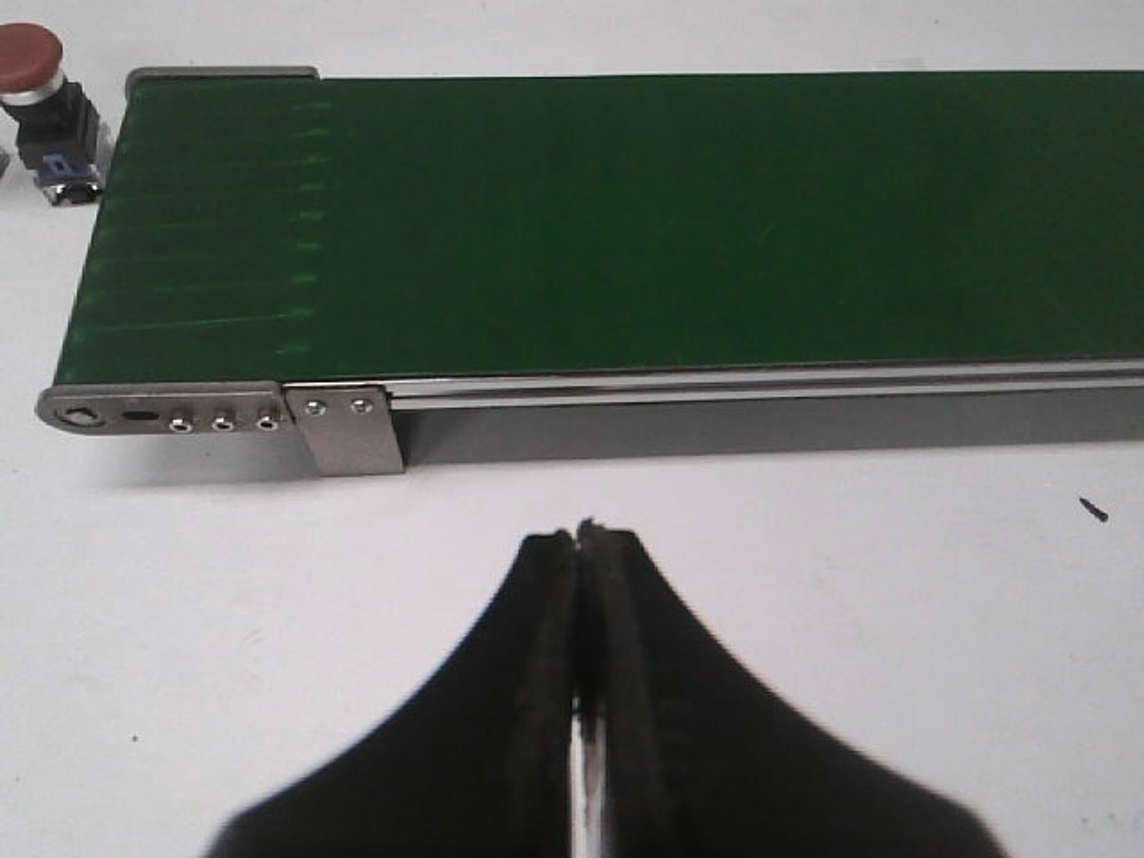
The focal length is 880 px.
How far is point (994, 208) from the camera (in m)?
0.363
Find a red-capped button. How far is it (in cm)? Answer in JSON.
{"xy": [29, 49], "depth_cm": 37.2}
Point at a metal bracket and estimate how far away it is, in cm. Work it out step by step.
Location: (344, 420)
Endpoints: (301, 429), (394, 429)
Size in pixels = 394 - 301 = 93 px
Physical size ≈ 3.3 cm
Distance from the camera = focal length · physical size / size in pixels = 880 · 3.3 / 93 = 31.2 cm
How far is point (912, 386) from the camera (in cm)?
33.5
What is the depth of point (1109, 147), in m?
0.383
